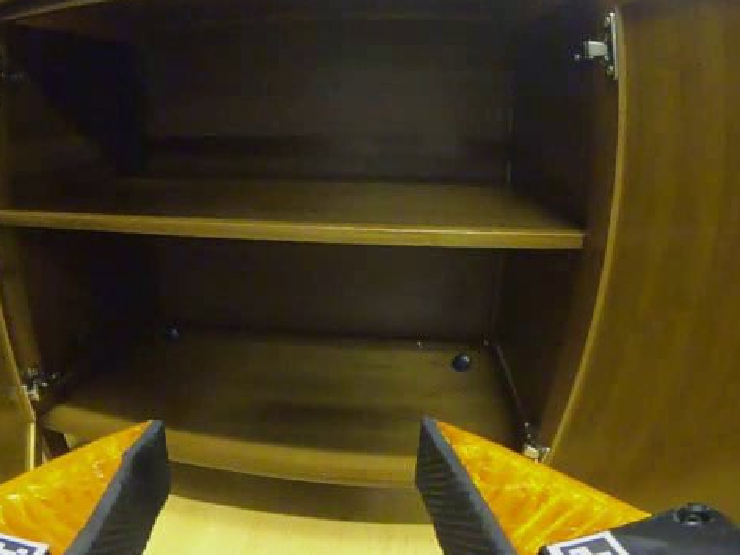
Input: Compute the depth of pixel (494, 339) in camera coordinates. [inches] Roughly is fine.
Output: 30
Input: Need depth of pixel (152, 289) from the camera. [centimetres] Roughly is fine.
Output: 77
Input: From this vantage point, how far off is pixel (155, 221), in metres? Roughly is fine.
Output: 0.37
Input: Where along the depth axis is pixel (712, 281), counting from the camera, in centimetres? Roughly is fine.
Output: 22
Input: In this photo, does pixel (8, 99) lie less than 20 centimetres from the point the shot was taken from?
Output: no
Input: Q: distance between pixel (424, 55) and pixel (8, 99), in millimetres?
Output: 525
